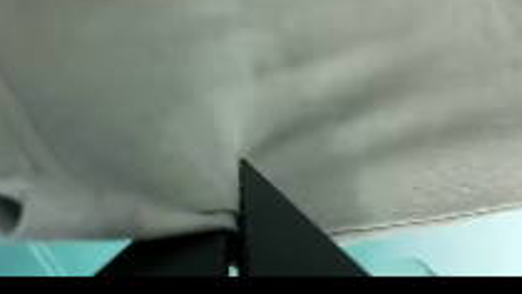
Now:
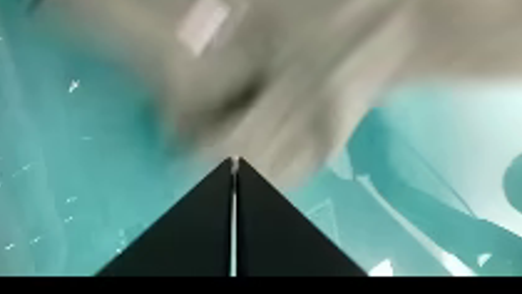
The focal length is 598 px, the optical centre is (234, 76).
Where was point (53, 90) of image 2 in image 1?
out of view
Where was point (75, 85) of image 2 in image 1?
out of view
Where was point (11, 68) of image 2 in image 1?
out of view
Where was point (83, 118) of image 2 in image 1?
out of view
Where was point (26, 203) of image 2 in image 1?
out of view
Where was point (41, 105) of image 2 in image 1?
out of view
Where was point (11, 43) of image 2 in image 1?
out of view
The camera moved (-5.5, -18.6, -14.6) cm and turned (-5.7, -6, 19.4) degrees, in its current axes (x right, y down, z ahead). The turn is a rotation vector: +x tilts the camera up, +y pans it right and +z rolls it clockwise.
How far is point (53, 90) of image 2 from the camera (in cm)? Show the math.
Same point in image 1: out of view, so can't triangulate
Estimated depth ~ 32.7 cm
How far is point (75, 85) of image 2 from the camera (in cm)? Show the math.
Same point in image 1: out of view, so can't triangulate
Estimated depth ~ 33.3 cm
